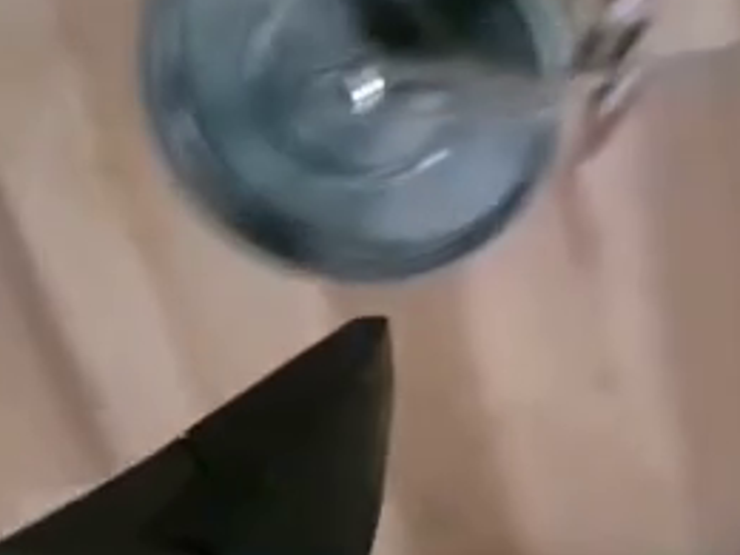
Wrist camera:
Q: Tell me the distance from the viewpoint to the surface at 24,402. Report lengths in inches.
A: 13.0 inches.
Q: Tell me the distance from the viewpoint to the surface at 673,303. Report lengths in inches.
A: 10.1 inches.
Q: Tell me the distance from the viewpoint to the surface at 673,35. Report lengths in inches.
A: 8.9 inches.
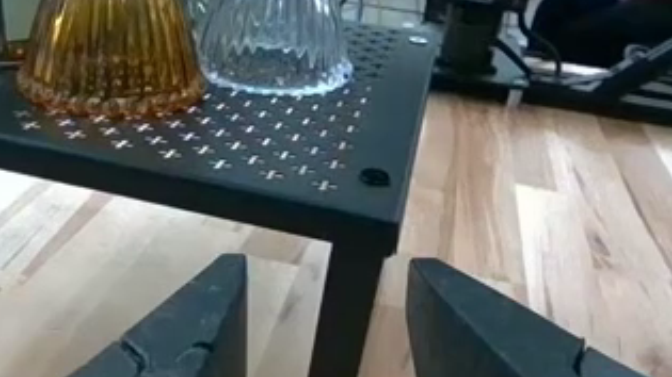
Q: Tell me the distance from the viewpoint to the surface at 75,116. Report lengths in inches.
A: 8.8 inches.
Q: Tell me the distance from the viewpoint to the surface at 481,184. Report lengths in inches.
A: 21.2 inches.
Q: Tell me the distance from the viewpoint to the surface at 427,222. Report lengths in inches.
A: 18.5 inches.
